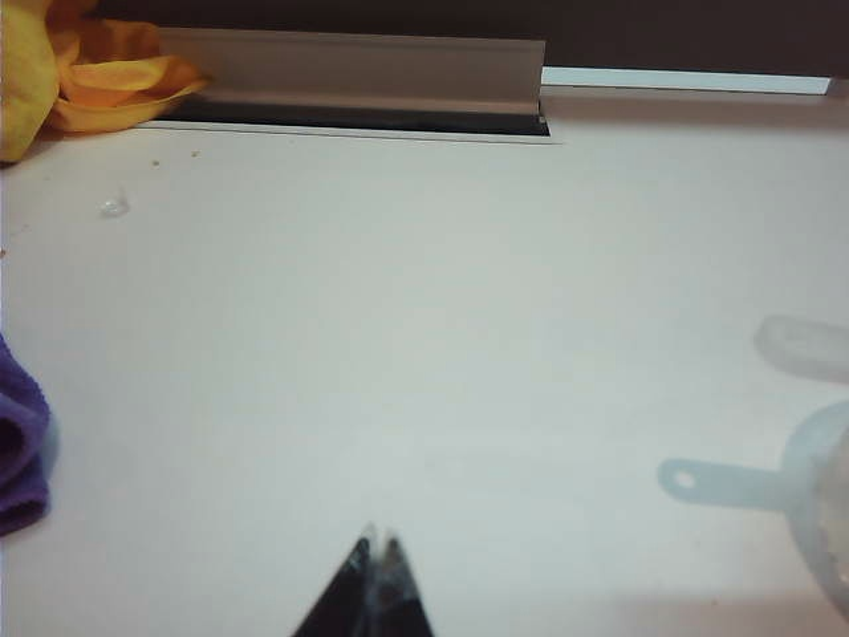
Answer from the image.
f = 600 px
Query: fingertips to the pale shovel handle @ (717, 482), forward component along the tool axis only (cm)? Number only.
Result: 12.1
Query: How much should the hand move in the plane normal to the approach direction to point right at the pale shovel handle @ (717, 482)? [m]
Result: right by 0.123, down by 0.098
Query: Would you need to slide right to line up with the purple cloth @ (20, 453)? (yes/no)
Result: No.
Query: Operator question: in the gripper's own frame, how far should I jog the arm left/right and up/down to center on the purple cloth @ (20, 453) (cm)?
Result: left by 14.7, down by 7.4
